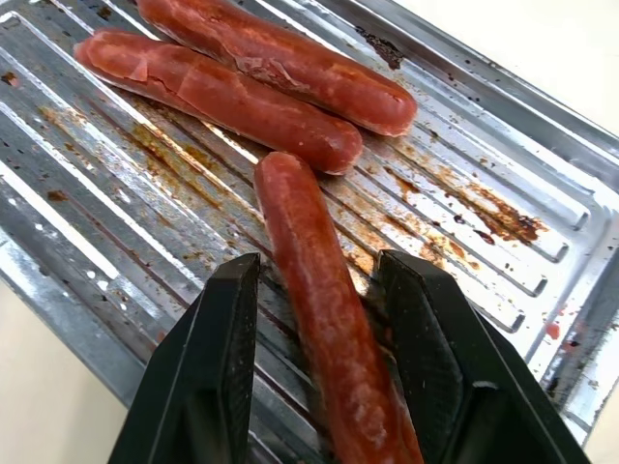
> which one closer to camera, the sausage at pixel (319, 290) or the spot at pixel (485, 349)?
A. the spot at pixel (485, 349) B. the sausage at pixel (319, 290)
A.
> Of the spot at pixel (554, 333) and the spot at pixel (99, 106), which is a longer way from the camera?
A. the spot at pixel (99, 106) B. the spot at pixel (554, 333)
A.
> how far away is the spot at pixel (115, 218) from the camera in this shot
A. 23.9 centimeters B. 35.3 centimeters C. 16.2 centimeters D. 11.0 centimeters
D.
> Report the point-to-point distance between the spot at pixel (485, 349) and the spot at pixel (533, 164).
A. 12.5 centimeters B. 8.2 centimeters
B.
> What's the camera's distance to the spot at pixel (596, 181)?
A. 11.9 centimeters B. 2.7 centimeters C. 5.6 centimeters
A.
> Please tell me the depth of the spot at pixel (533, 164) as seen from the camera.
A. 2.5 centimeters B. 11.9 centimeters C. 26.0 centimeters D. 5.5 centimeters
B.
